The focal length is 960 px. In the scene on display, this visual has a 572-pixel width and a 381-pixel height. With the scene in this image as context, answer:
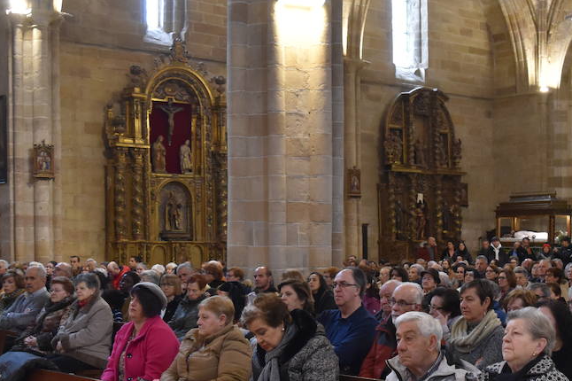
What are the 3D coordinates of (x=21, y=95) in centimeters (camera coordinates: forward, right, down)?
(1770, -471, -168)

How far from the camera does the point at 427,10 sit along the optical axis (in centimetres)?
2433

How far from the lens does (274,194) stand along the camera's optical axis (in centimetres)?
993

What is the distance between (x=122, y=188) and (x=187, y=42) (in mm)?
3461

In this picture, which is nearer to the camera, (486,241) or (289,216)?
(289,216)

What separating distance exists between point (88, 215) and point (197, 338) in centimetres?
1413

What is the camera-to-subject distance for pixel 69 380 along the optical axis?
5.07 meters

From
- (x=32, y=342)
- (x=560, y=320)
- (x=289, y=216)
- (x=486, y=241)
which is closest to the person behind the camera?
(x=560, y=320)

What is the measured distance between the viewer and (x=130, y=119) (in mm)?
19484

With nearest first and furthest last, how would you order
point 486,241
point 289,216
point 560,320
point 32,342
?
point 560,320, point 32,342, point 289,216, point 486,241

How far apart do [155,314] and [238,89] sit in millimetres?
4689

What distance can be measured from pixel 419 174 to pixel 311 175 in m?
13.8

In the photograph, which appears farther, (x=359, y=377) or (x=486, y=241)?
(x=486, y=241)

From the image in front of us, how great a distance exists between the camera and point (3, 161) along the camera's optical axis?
58.5 feet

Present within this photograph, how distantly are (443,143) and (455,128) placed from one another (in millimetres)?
835

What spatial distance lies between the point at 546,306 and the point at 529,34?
21481mm

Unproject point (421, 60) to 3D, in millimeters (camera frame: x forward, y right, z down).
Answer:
(24313, 3418, -3239)

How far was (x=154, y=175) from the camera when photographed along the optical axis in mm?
19746

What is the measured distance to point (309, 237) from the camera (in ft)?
32.6

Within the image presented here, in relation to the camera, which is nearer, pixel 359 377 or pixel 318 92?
pixel 359 377

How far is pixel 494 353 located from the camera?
4.92 meters

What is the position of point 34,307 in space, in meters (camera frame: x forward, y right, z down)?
(7.92, -2.05, 0.96)

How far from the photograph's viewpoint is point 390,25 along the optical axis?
23.6 m
